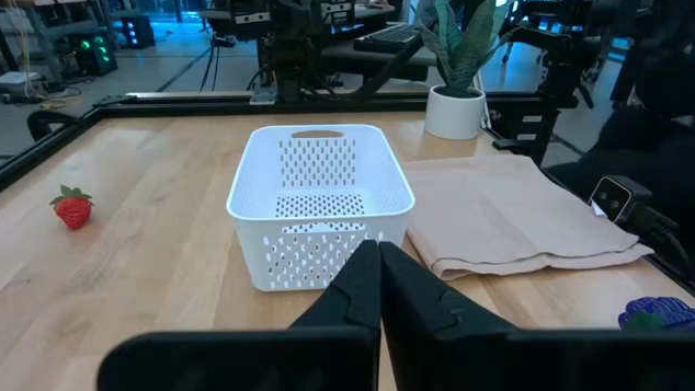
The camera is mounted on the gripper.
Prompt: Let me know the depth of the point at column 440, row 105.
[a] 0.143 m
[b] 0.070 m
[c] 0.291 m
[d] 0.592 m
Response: d

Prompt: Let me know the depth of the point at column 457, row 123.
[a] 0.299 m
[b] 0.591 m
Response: b

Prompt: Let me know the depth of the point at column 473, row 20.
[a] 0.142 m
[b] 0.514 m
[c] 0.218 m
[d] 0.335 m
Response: b

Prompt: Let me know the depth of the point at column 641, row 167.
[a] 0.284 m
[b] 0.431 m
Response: b

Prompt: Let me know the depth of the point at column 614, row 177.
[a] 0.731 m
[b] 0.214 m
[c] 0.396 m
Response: c

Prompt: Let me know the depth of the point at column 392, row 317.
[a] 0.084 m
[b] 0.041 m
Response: a

